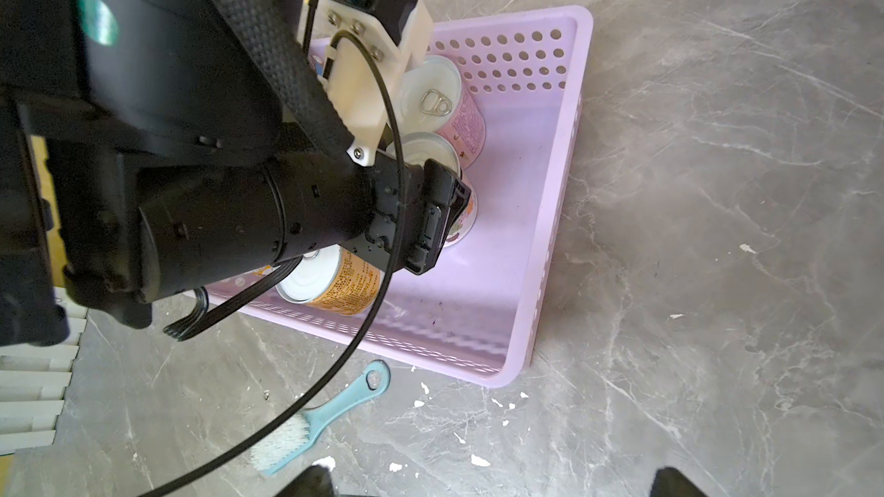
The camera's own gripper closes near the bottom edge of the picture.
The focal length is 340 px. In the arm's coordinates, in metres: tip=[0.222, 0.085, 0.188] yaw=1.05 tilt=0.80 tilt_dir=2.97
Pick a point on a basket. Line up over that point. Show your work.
Basket: pixel (455, 322)
Spot straight below the gripper: (563, 428)
Gap right in the picture ≈ -0.091 m
Gap up in the picture ≈ 0.080 m
Picture right, in the arm's axes = (cos(yaw), sin(yaw)) = (cos(1.05), sin(1.05)) = (0.498, 0.867)
Picture up, in the arm's axes = (-sin(yaw), cos(yaw)) = (-0.867, 0.498)
Move = gap right * picture right + gap up * picture up = -0.091 * (0.498, 0.867) + 0.080 * (-0.867, 0.498) = (-0.115, -0.039) m
Target = tip + move = (0.222, 0.085) + (-0.115, -0.039) = (0.107, 0.046) m
Distance to move = sqrt((-0.115)^2 + (-0.039)^2) = 0.121 m
Lined up already (within 0.02 m)? 0.121 >= 0.02, so no
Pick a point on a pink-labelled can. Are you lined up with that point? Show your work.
Pink-labelled can: pixel (435, 107)
Spot straight below the gripper: (563, 428)
Gap right in the picture ≈ -0.088 m
Gap up in the picture ≈ 0.244 m
Picture right, in the arm's axes = (cos(yaw), sin(yaw)) = (cos(1.05), sin(1.05)) = (0.498, 0.867)
Picture up, in the arm's axes = (-sin(yaw), cos(yaw)) = (-0.867, 0.498)
Move = gap right * picture right + gap up * picture up = -0.088 * (0.498, 0.867) + 0.244 * (-0.867, 0.498) = (-0.255, 0.045) m
Target = tip + move = (0.222, 0.085) + (-0.255, 0.045) = (-0.033, 0.130) m
Distance to move = sqrt((-0.255)^2 + 0.045^2) = 0.259 m
Lined up (within 0.02 m)? 0.259 >= 0.02, so no
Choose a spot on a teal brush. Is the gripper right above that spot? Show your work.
Teal brush: pixel (297, 434)
Spot straight below the gripper: (563, 428)
Gap right in the picture ≈ -0.247 m
Gap up in the picture ≈ -0.015 m
Picture right, in the arm's axes = (cos(yaw), sin(yaw)) = (cos(1.05), sin(1.05)) = (0.498, 0.867)
Picture up, in the arm's axes = (-sin(yaw), cos(yaw)) = (-0.867, 0.498)
Move = gap right * picture right + gap up * picture up = -0.247 * (0.498, 0.867) + (-0.015) * (-0.867, 0.498) = (-0.110, -0.222) m
Target = tip + move = (0.222, 0.085) + (-0.110, -0.222) = (0.112, -0.137) m
Distance to move = sqrt((-0.110)^2 + (-0.222)^2) = 0.248 m
Lined up (within 0.02 m)? 0.248 >= 0.02, so no
